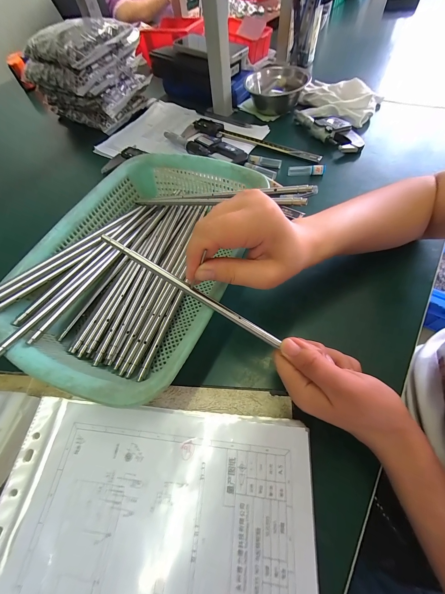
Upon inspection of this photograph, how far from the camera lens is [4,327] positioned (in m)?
0.22

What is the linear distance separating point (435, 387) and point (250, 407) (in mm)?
208

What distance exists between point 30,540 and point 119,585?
0.07m

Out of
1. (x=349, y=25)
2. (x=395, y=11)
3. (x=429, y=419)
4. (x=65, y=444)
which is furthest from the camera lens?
(x=349, y=25)

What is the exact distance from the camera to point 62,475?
0.636ft

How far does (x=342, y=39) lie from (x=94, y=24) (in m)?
0.96

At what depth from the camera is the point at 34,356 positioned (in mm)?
203

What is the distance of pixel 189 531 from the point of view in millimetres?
170

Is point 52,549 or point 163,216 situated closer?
point 52,549

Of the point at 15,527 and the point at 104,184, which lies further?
the point at 104,184

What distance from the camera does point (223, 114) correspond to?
509mm

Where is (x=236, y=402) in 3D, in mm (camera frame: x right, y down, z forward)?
(13, 104, 235)

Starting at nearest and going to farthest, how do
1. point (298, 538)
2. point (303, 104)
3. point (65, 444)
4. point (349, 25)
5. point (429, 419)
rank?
point (298, 538) < point (65, 444) < point (429, 419) < point (303, 104) < point (349, 25)

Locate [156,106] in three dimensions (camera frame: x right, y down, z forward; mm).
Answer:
(-150, -430, 536)

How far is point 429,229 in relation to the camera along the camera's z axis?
26.1cm

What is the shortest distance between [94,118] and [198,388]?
0.59 m

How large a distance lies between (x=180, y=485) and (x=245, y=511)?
5.1cm

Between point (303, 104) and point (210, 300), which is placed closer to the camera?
point (210, 300)

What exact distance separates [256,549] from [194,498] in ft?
0.17

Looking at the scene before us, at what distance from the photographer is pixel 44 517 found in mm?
180

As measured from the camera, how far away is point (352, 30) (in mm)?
905

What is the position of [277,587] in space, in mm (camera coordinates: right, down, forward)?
(35, 184, 151)

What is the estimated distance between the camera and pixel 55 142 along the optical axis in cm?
57.9
